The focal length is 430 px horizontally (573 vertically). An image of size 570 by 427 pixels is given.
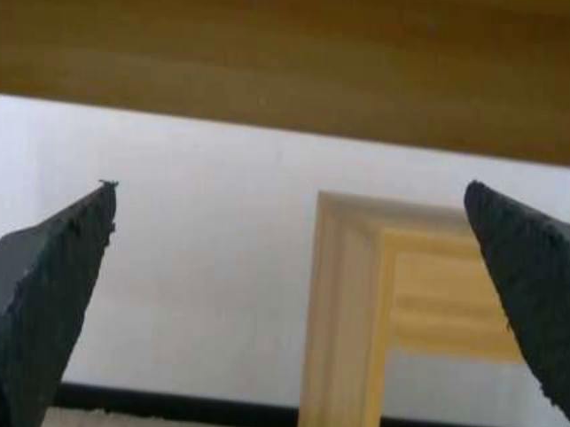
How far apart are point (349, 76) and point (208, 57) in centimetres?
23.0

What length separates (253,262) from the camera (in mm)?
1025

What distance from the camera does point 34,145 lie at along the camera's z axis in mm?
970

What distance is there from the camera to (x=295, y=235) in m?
1.026

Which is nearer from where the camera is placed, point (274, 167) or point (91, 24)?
point (91, 24)

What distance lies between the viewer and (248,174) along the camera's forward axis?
1.008 metres

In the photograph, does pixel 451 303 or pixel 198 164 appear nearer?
pixel 451 303

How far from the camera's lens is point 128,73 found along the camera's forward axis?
27.28 inches

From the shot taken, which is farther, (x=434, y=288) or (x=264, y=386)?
(x=264, y=386)

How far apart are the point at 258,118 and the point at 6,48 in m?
0.431

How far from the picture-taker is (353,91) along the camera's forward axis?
708 mm

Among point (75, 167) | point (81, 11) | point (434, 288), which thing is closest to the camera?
point (434, 288)

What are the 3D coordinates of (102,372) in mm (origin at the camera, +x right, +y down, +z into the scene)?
(-446, 290, 1027)

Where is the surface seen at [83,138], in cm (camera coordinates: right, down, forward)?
(-47.2, -13.2, 97.6)

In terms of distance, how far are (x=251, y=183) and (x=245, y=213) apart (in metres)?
0.054

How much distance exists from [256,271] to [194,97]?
416 mm

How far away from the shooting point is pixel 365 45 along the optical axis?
27.43 inches

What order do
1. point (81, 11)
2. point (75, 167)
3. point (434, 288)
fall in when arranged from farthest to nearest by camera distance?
point (75, 167)
point (81, 11)
point (434, 288)

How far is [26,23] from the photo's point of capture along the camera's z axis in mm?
678

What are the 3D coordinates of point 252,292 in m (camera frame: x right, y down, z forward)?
(-0.080, 0.141, 1.030)

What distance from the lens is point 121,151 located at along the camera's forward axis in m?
0.985

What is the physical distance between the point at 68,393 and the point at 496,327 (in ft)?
3.189

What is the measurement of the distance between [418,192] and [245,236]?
413 millimetres
